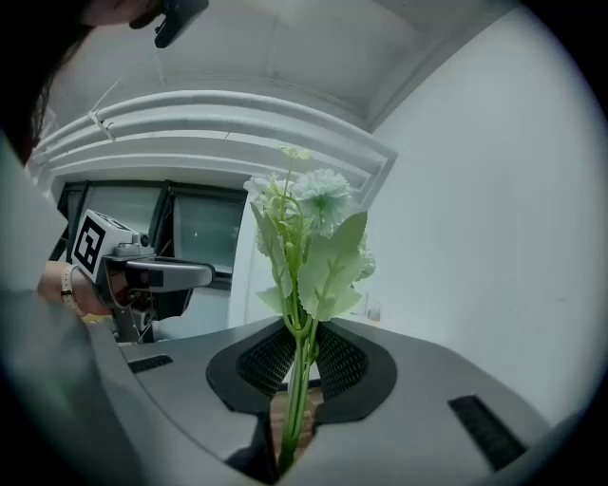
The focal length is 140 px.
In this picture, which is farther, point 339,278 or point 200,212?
point 200,212

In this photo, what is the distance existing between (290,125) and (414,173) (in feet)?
2.432

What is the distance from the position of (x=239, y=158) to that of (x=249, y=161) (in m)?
0.062

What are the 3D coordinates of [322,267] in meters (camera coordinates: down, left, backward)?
(0.014, -0.010, -0.081)

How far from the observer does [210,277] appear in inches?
6.12

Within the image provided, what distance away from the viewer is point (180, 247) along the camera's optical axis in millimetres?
903

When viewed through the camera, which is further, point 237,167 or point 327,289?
point 237,167

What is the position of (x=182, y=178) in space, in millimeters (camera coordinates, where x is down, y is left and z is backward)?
(-451, 871, -789)

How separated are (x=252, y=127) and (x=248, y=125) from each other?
0.022 m

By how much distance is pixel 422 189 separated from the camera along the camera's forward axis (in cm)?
59.2

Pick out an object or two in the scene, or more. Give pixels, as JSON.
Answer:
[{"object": "blooms", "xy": [313, 204]}, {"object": "stems", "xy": [296, 380]}]

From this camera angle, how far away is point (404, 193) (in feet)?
2.326

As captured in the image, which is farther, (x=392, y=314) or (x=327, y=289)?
(x=392, y=314)

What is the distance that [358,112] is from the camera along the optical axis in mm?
950

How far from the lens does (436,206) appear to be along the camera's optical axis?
1.706ft

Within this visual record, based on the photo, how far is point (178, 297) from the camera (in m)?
0.146

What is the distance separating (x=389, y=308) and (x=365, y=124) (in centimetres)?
146.3

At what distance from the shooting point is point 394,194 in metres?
0.782
